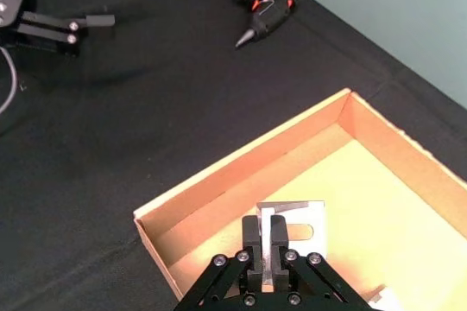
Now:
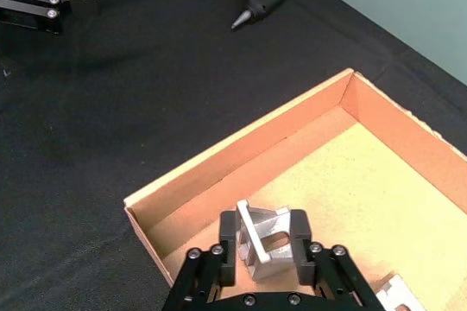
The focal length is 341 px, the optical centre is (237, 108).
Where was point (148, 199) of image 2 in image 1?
[156, 212]
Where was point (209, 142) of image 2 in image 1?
[212, 156]
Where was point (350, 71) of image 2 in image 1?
[347, 91]
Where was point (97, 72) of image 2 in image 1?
[107, 88]
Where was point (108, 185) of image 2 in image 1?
[117, 196]
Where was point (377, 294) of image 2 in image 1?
[368, 302]
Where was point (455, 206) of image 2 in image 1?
[445, 222]
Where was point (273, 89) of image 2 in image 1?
[274, 106]
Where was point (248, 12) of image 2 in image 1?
[251, 31]
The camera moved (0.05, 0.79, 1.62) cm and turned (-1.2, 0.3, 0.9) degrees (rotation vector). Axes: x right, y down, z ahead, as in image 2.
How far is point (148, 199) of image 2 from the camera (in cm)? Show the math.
In image 1: (156, 212)
Lens distortion: small
Without the rotation = (156, 212) rotated by (1.2, -0.3, -0.9) degrees = (156, 206)
Shift in x = 156 − 148 = 8 px, too small to triangulate
Depth by eye ≈ 19.4 cm
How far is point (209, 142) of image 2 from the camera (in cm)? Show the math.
In image 1: (212, 156)
Lens distortion: small
Without the rotation = (212, 156) rotated by (1.2, -0.3, -0.9) degrees = (211, 149)
Shift in y = 149 − 142 = 7 px, too small to triangulate
Depth by eye ≈ 26.6 cm
